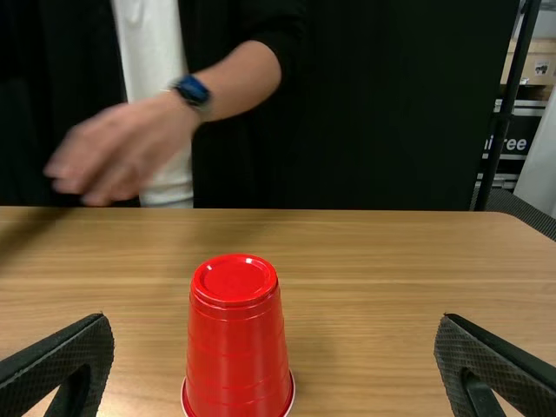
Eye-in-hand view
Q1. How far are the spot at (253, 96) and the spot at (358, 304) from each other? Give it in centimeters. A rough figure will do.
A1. That's roughly 32 centimeters.

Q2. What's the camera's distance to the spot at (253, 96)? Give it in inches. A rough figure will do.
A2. The camera is 20 inches from the spot at (253, 96).

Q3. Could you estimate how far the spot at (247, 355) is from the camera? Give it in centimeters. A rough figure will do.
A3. 23 centimeters.

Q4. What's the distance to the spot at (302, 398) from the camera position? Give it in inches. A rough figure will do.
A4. Estimated at 11 inches.

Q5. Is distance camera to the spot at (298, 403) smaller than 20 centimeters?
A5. no

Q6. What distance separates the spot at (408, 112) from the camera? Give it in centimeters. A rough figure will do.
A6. It's about 79 centimeters away.

